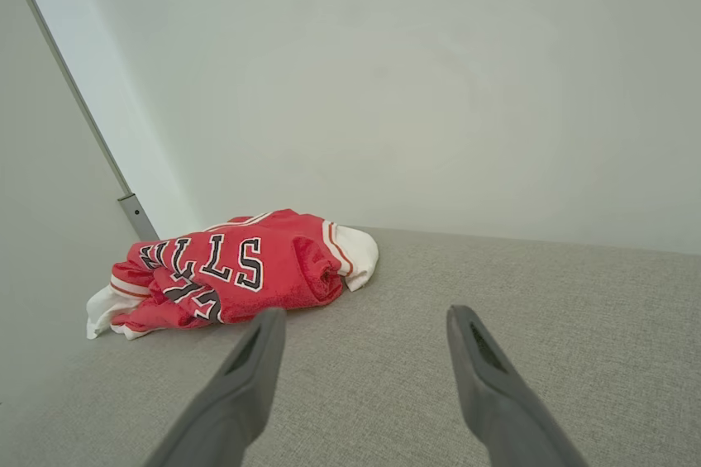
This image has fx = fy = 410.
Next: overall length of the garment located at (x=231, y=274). About 32.7 centimeters, I think.
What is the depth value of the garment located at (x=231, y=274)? About 35.6 centimeters from the camera.
